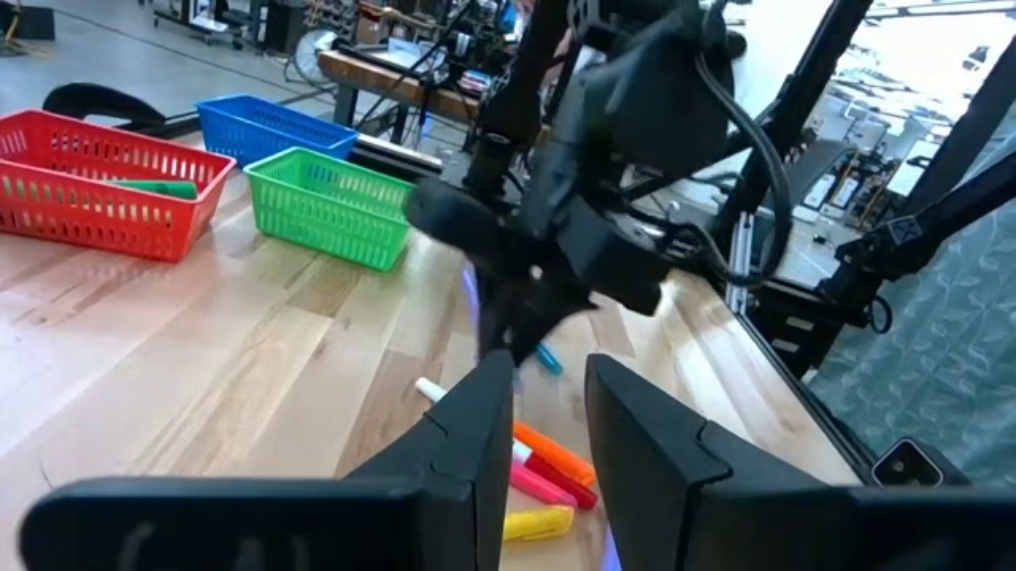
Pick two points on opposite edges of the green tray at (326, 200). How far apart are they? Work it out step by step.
True size ≈ 14.0 cm
Edges: (251, 180), (407, 230)
Apparent size = √((407 − 251)² + (230 − 180)²) = 164 px
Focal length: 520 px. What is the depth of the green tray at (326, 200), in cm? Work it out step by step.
Depth = focal length × true size / apparent size = 520 × 14.0 / 164 = 44.4 cm
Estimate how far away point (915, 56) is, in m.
3.03
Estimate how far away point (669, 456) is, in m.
0.07
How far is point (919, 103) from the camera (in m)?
2.98
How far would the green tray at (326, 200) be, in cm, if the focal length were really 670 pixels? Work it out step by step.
Depth = focal length × true size / apparent size = 670 × 14.0 / 164 = 57.2 cm
